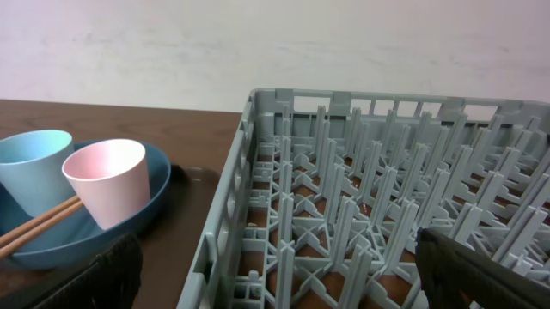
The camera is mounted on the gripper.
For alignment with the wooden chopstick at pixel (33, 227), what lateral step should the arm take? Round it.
Left: 22 centimeters.
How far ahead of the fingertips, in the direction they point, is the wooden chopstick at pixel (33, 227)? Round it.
13 centimeters.
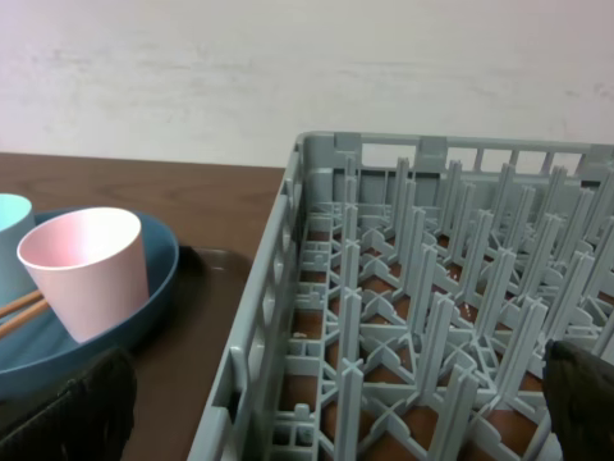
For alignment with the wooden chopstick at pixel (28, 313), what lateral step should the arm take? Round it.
Left: 21 centimeters.
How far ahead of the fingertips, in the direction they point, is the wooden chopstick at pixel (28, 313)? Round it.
16 centimeters.
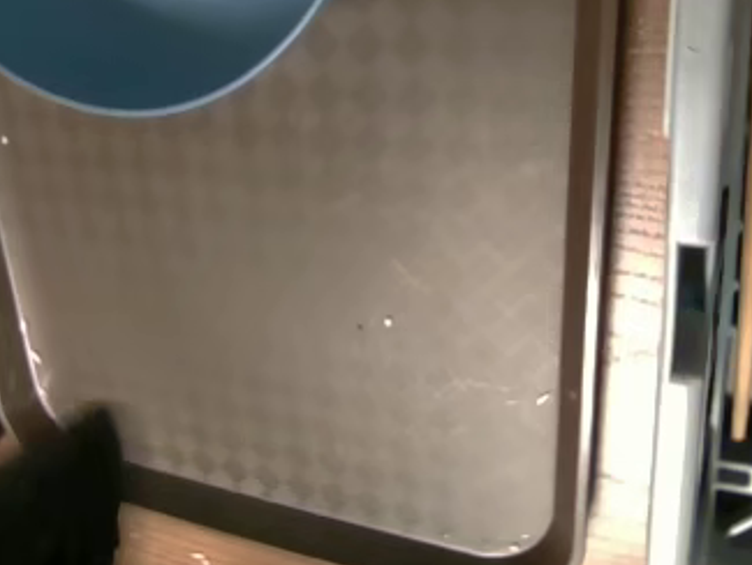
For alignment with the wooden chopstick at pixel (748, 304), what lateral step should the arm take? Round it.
Right: 9 centimeters.
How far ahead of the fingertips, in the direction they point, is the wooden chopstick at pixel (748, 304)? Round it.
13 centimeters.
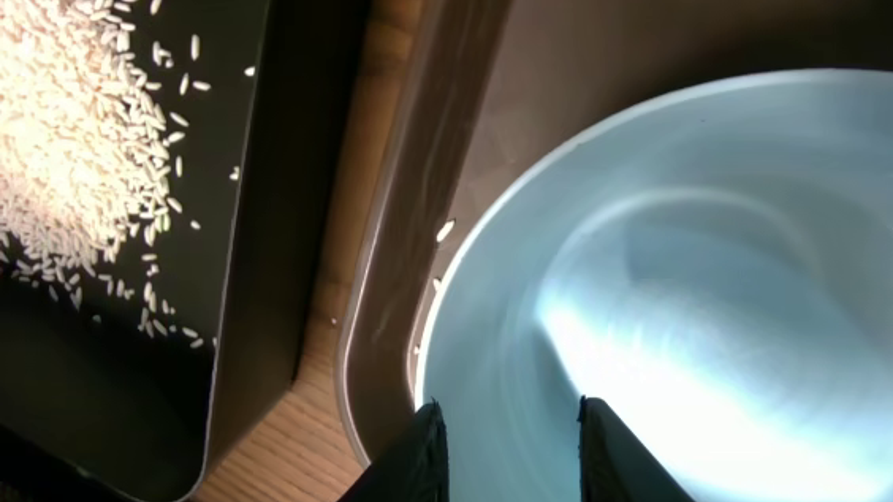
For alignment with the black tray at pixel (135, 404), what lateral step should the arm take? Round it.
Left: 12 centimeters.
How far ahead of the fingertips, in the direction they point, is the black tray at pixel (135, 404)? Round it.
6 centimeters.
